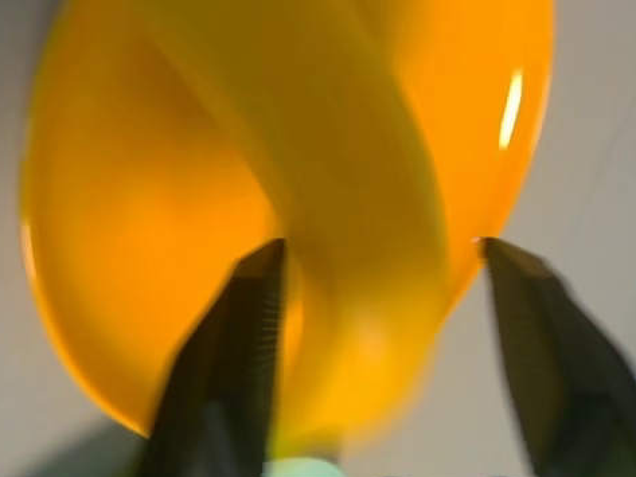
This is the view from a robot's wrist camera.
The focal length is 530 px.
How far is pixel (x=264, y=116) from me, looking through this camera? 10.0 cm
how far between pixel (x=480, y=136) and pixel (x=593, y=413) 13.4 cm
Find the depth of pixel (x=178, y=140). 13.7 cm
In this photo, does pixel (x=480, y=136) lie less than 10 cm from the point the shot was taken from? no
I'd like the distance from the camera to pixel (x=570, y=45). 23.8 cm
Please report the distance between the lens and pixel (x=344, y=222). 10.7 cm
